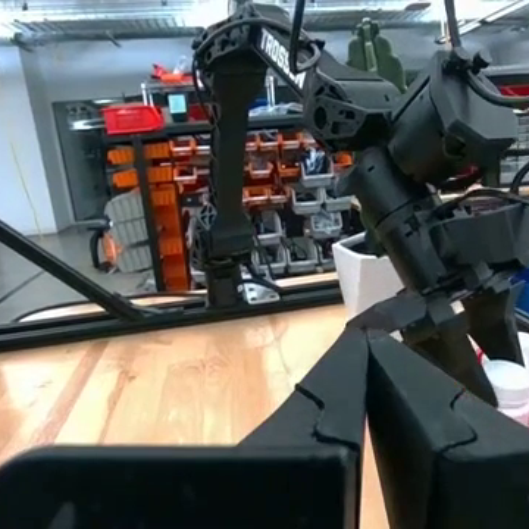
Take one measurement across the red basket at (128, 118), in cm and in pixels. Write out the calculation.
True span ~ 29.5 cm
Opposite edges: (104, 121), (160, 116)
Span in pixels = sqrt((160 - 104)**2 + (121 - 116)**2) = 56 px
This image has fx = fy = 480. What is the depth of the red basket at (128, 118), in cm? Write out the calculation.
Distance = focal length * true span / span in pixels = 480 * 29.5 / 56 = 252.9 cm
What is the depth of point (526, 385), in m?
0.344
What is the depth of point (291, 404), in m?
0.069
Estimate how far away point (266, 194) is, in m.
2.528
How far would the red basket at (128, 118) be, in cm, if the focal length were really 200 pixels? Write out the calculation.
Distance = focal length * true span / span in pixels = 200 * 29.5 / 56 = 105.4 cm
